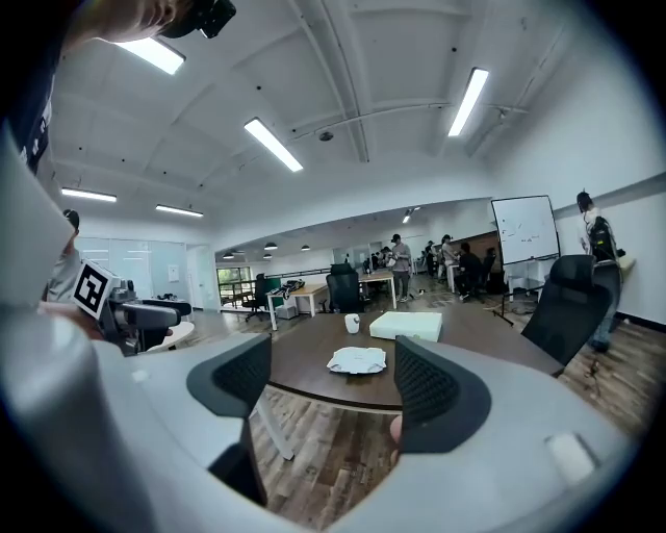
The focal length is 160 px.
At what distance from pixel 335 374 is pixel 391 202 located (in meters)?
3.347

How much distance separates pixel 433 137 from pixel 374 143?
1.302 metres

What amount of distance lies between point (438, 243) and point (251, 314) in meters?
6.057

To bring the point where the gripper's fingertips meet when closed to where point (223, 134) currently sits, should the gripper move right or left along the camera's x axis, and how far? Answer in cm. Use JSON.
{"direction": "left", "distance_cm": 201.5}

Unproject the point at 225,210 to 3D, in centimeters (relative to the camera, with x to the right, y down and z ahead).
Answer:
(-373.7, -175.2, 466.9)

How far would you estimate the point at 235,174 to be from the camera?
129.19 inches

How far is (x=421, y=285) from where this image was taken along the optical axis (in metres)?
4.894

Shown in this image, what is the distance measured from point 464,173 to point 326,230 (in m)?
4.264

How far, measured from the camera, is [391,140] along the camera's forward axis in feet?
8.684

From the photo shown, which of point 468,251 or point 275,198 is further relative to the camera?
point 275,198

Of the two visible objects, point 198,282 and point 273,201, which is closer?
point 273,201

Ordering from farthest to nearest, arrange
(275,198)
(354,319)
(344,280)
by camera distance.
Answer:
(275,198), (344,280), (354,319)

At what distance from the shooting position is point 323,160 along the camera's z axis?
3.327 meters

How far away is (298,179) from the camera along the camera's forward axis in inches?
149.53

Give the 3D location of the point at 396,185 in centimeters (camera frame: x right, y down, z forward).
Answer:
(137.8, -164.3, 308.4)

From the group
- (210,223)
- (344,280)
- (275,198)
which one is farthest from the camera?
(210,223)

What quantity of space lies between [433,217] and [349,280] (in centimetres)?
434.4

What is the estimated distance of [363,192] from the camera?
3323 millimetres

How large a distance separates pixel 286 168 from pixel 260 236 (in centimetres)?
197.6

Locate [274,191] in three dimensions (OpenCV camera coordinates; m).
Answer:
(-1.656, -1.970, 4.026)

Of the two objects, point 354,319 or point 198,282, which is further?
point 198,282

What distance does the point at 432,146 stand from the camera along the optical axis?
2.700 m

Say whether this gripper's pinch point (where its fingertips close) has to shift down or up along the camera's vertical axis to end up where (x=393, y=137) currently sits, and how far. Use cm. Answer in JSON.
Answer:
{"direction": "up", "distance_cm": 255.4}

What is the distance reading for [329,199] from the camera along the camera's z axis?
357.4 centimetres

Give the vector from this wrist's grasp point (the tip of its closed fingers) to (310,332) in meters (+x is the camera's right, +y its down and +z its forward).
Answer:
(-0.136, 0.392, 0.820)

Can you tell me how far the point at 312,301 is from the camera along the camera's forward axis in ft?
8.564

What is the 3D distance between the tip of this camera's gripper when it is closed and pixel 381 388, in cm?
47.3
